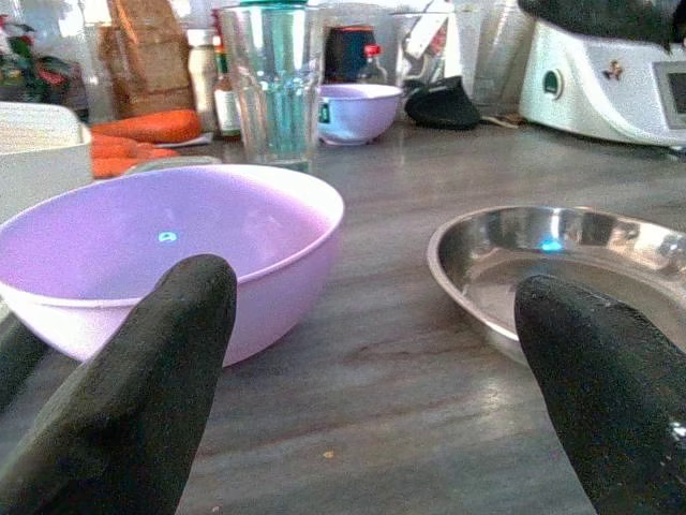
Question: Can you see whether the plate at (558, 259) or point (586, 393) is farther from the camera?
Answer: The plate at (558, 259).

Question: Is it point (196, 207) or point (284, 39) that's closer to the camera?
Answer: Point (196, 207).

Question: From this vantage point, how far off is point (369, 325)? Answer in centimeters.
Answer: 21.7 centimeters.

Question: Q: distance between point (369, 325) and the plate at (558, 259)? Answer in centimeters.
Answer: 12.3 centimeters.

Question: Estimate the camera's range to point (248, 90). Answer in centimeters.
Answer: 34.0 centimeters.

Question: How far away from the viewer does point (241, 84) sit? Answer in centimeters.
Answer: 34.0 centimeters.

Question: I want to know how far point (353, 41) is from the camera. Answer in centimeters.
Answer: 61.3 centimeters.

